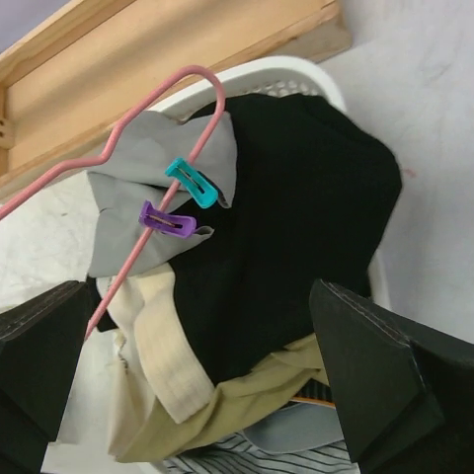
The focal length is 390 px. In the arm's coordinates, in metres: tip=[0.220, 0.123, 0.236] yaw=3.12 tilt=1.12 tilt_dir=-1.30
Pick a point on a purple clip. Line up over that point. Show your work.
Purple clip: at (179, 226)
Where the gripper would land: (276, 291)
Error right in the image ≈ -0.035 m
Error up in the image ≈ 0.033 m
Image right, in the arm's axes = (cos(yaw), sin(yaw)) = (cos(3.12), sin(3.12)) = (-1.000, 0.022)
Image up, in the arm's axes = (-sin(yaw), cos(yaw)) = (-0.022, -1.000)
Move = error right × image right + error up × image up = -0.035 × (-1.000, 0.022) + 0.033 × (-0.022, -1.000) = (0.034, -0.034) m
Goal = tip + move = (0.220, 0.123) + (0.034, -0.034) = (0.254, 0.089) m
Distance to move = √(0.034² + (-0.034)²) = 0.048 m
Already lined up (within 0.02 m)? 0.048 ≥ 0.02, so no
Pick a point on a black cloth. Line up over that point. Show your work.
Black cloth: at (317, 187)
Where the gripper would land: (276, 291)
Error right in the image ≈ 0.024 m
Error up in the image ≈ 0.066 m
Image right, in the arm's axes = (cos(yaw), sin(yaw)) = (cos(3.12), sin(3.12)) = (-1.000, 0.022)
Image up, in the arm's axes = (-sin(yaw), cos(yaw)) = (-0.022, -1.000)
Move = error right × image right + error up × image up = 0.024 × (-1.000, 0.022) + 0.066 × (-0.022, -1.000) = (-0.025, -0.065) m
Goal = tip + move = (0.220, 0.123) + (-0.025, -0.065) = (0.195, 0.058) m
Distance to move = √((-0.025)² + (-0.065)²) = 0.070 m
Already lined up (within 0.02 m)? 0.070 ≥ 0.02, so no
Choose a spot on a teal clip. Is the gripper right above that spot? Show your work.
Teal clip: at (203, 192)
Where the gripper would land: (276, 291)
Error right in the image ≈ -0.025 m
Error up in the image ≈ 0.053 m
Image right, in the arm's axes = (cos(yaw), sin(yaw)) = (cos(3.12), sin(3.12)) = (-1.000, 0.022)
Image up, in the arm's axes = (-sin(yaw), cos(yaw)) = (-0.022, -1.000)
Move = error right × image right + error up × image up = -0.025 × (-1.000, 0.022) + 0.053 × (-0.022, -1.000) = (0.024, -0.054) m
Goal = tip + move = (0.220, 0.123) + (0.024, -0.054) = (0.244, 0.069) m
Distance to move = √(0.024² + (-0.054)²) = 0.059 m
Lined up (within 0.02 m)? 0.059 ≥ 0.02, so no
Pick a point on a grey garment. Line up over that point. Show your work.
Grey garment: at (133, 178)
Where the gripper would land: (276, 291)
Error right in the image ≈ -0.124 m
Error up in the image ≈ 0.093 m
Image right, in the arm's axes = (cos(yaw), sin(yaw)) = (cos(3.12), sin(3.12)) = (-1.000, 0.022)
Image up, in the arm's axes = (-sin(yaw), cos(yaw)) = (-0.022, -1.000)
Move = error right × image right + error up × image up = -0.124 × (-1.000, 0.022) + 0.093 × (-0.022, -1.000) = (0.122, -0.096) m
Goal = tip + move = (0.220, 0.123) + (0.122, -0.096) = (0.342, 0.027) m
Distance to move = √(0.122² + (-0.096)²) = 0.155 m
Already lined up (within 0.02 m)? 0.155 ≥ 0.02, so no
